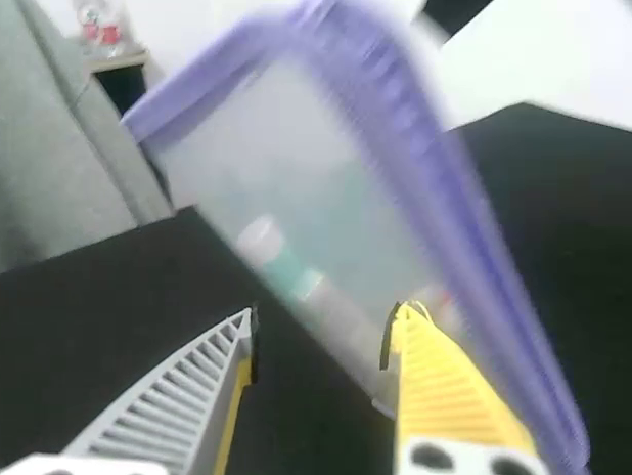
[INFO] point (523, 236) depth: 0.45 metres
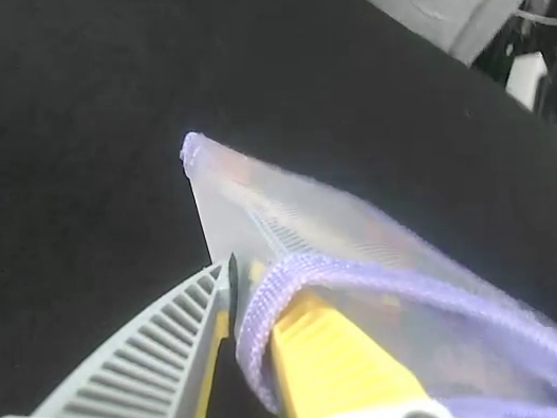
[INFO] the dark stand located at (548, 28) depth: 1.34 metres
